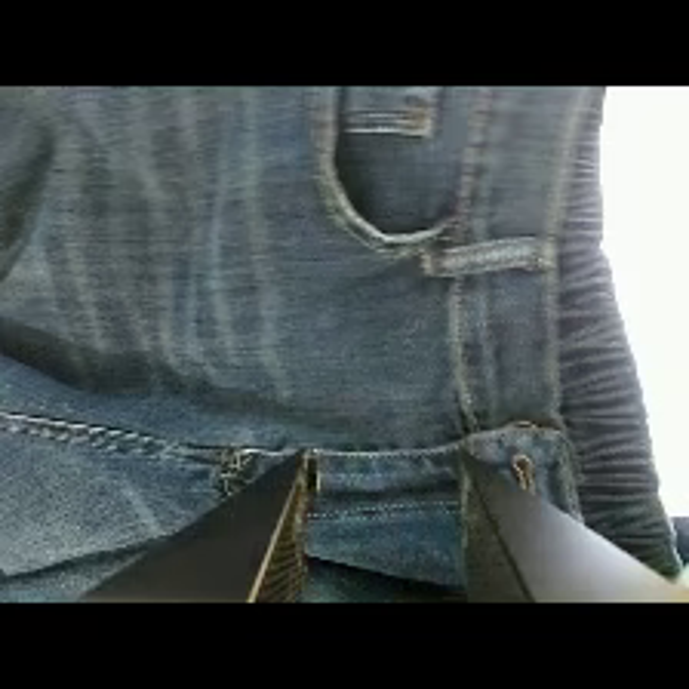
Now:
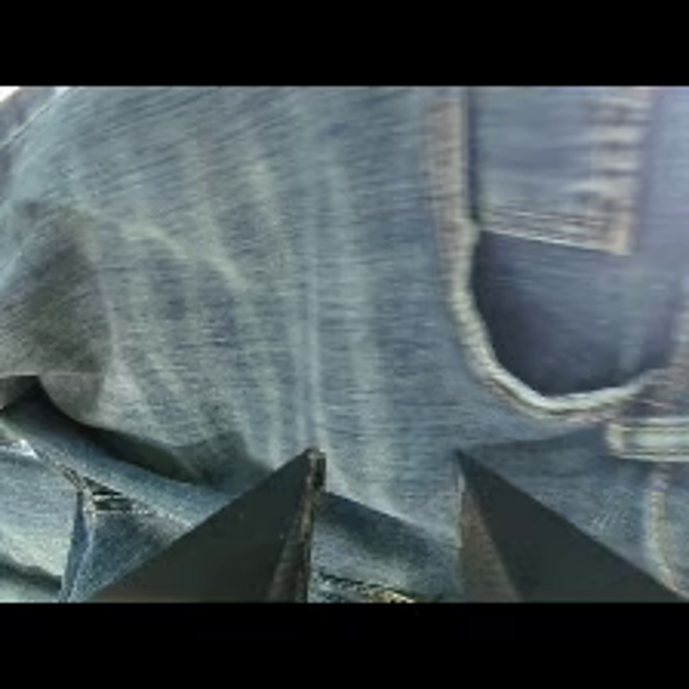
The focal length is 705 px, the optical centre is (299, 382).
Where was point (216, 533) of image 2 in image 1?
on the gripper
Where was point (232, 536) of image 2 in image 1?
on the gripper
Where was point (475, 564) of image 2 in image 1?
on the gripper
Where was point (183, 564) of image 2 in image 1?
on the gripper
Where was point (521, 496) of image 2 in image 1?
on the gripper
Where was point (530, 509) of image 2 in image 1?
on the gripper
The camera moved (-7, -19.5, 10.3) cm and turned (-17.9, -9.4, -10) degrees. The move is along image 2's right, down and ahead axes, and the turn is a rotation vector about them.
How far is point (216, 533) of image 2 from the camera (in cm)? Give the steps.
Match in image 1: it moves with the camera, so can't triangulate
Estimated depth ≈ 11.9 cm
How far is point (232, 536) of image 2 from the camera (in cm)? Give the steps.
Match in image 1: it moves with the camera, so can't triangulate
Estimated depth ≈ 11.8 cm
